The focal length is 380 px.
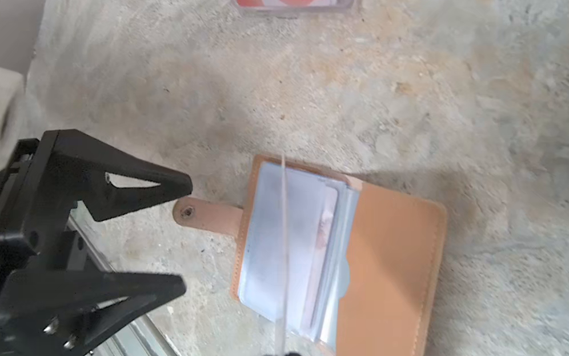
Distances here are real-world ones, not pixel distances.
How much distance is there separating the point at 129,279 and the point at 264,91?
156mm

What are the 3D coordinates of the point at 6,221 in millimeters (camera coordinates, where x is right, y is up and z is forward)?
(-147, -21, 202)

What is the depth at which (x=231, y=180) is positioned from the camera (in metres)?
0.314

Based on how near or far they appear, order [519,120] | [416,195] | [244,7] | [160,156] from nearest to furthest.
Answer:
[519,120], [416,195], [244,7], [160,156]

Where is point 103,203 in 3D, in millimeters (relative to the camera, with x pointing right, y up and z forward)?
(-128, -16, 270)

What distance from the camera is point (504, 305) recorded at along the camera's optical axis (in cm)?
19.6

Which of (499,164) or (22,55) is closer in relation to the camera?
(499,164)

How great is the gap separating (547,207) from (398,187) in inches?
2.85

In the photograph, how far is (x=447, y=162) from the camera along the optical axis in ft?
0.699

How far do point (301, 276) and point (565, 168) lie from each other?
6.19 inches

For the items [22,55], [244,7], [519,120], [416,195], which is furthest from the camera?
[22,55]

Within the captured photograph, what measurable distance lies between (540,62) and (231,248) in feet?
0.765

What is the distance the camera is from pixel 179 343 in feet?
1.125

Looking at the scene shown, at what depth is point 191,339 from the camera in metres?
0.334

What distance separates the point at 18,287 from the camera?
0.608 feet

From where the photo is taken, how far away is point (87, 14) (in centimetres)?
48.3

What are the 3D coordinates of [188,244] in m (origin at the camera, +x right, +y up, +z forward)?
(-0.085, -0.054, 0.341)

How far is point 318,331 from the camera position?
256mm

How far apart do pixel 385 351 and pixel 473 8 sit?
0.180 metres

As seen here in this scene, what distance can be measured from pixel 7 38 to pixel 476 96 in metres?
0.725

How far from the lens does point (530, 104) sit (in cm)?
19.0

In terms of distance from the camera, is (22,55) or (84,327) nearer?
(84,327)
